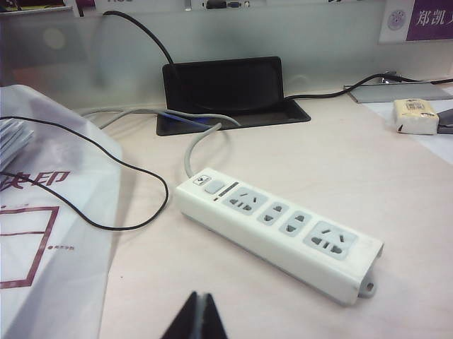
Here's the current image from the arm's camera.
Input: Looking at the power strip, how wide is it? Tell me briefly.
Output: The power strip: about 0.059 metres.
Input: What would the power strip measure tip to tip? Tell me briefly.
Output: Somewhere around 0.194 metres.
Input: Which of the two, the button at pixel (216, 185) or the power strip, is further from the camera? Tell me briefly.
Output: The button, by depth.
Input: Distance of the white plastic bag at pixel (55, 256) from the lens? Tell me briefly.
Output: 0.276 metres.
